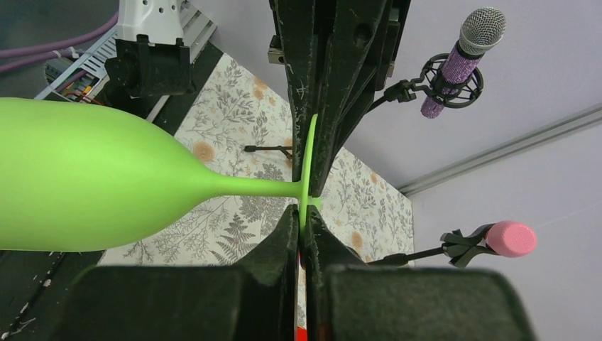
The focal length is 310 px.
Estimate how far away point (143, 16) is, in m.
0.351
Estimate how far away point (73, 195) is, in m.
0.130
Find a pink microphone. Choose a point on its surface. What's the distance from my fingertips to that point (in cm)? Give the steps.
Where the fingertips would meet: at (302, 211), depth ~ 14.9 cm
Pink microphone: at (510, 238), depth ~ 35.4 cm
Ahead = object depth - fingertip depth = 35.4 - 14.9 = 20.5 cm
Right of the fingertips ~ 24.2 cm
Down from the fingertips ~ 5.7 cm
Total distance = sqrt(ahead**2 + right**2 + down**2) = sqrt(20.5**2 + 24.2**2 + 5.7**2) = 32.2 cm
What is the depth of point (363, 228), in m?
0.762
